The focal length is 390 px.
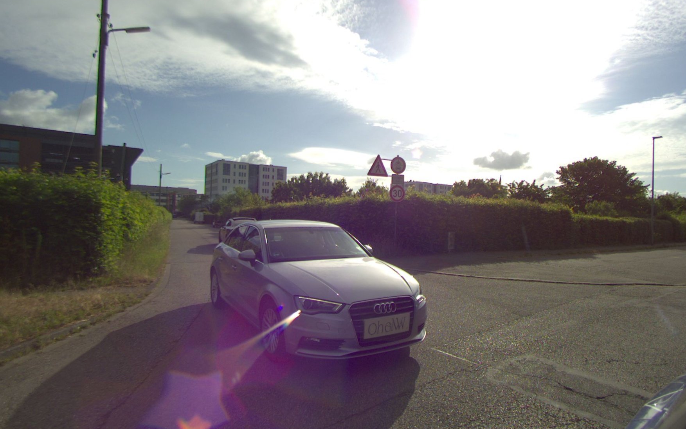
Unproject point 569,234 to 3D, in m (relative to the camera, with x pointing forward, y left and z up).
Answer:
(21.45, -12.57, -1.06)

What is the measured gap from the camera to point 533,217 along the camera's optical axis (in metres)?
19.2

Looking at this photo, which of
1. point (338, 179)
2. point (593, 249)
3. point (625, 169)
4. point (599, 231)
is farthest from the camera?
point (625, 169)

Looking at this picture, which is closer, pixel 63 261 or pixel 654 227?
pixel 63 261

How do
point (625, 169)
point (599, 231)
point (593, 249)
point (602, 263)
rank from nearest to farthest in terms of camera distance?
point (602, 263) → point (593, 249) → point (599, 231) → point (625, 169)

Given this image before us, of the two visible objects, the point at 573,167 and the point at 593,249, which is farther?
the point at 573,167

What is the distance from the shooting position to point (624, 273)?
1178cm

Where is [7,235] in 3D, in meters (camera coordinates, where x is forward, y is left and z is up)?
(7.13, 6.11, -0.36)

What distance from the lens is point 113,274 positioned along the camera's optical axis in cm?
811

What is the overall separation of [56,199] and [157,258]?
13.5 ft

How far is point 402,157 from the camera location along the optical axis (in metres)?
13.9

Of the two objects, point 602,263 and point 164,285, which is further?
point 602,263

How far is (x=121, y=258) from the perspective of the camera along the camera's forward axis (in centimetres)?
946

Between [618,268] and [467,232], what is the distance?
519cm

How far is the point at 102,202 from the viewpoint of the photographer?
26.0 ft

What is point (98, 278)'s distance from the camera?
7.77m

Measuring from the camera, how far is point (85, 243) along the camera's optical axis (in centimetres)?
777

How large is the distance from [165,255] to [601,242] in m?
25.7

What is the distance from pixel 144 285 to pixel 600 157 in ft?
176

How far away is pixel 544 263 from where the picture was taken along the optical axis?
12947 millimetres

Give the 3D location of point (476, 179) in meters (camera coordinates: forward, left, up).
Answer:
(64.49, -22.15, 5.60)

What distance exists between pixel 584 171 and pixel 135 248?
50.2 m

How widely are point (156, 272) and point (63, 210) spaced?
2511 mm
